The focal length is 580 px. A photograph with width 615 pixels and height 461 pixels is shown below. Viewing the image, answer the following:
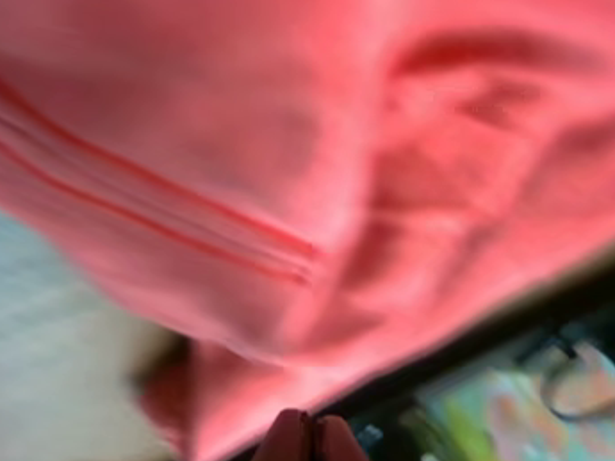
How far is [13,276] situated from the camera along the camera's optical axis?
0.105 meters

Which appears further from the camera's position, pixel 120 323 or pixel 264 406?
pixel 264 406

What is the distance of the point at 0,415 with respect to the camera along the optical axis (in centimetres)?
14.1

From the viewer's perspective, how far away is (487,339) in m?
0.357

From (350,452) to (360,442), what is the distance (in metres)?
0.259

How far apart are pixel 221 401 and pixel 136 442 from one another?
3.3cm

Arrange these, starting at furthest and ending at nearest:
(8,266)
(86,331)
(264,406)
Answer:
(264,406), (86,331), (8,266)

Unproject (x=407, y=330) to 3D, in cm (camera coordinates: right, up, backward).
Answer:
(4.3, -4.3, -24.7)

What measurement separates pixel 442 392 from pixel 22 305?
11.10 inches

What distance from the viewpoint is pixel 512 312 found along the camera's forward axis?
0.360 metres

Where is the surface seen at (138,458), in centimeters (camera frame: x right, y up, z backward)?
(-6.3, -8.5, -21.4)

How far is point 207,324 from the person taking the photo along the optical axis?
15.4cm

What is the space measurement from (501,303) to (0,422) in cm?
26.7

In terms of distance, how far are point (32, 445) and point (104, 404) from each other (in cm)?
2.2

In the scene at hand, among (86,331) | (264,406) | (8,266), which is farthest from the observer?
(264,406)

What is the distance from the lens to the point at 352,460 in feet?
0.241

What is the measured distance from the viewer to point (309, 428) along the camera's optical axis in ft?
0.282

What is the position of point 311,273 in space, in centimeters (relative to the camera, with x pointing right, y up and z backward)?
(0.1, -1.2, -16.4)

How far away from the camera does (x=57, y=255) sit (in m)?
0.107

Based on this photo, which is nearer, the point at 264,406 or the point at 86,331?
the point at 86,331

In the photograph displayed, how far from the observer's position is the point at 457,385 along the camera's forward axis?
34.4 cm

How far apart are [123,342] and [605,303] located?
0.370m
